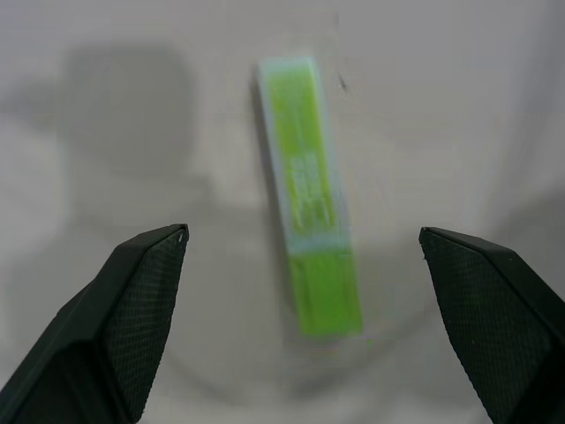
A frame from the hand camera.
viewer distance to the green marker: 14.7 cm
the green marker grasp width: 2.7 cm
